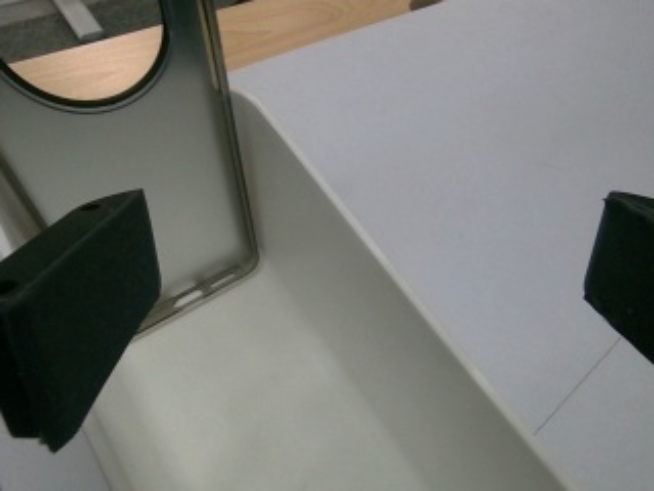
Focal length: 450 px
how far is pixel (434, 311) from the metal plate seen at (139, 162) in real life -> About 6.4 inches apart.
The metal plate seen at (139, 162) and pixel (68, 121): which one is nearer to the camera? -> pixel (68, 121)
distance from camera to pixel (45, 33)? -> Its depth is about 52.1 inches.
Looking at this photo, would you say pixel (432, 31) is nearer to the camera than pixel (434, 311)? -> No
Is pixel (52, 410) nearer to the point the photo was taken from than pixel (479, 219)? -> Yes
Pixel (35, 123): more than 3 inches from the lens or not? -> Yes
Estimate the distance that separates pixel (479, 219) and pixel (68, 121). -> They're about 9.0 inches apart.
